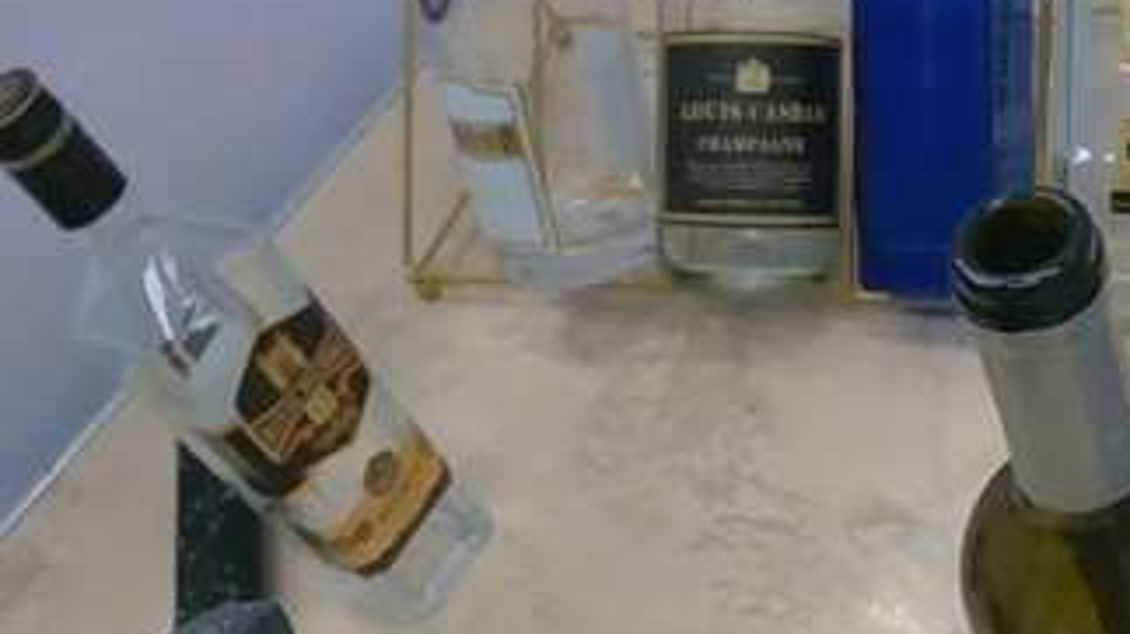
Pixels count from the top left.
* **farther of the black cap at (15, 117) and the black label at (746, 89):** The black label.
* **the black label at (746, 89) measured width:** 3.0 in.
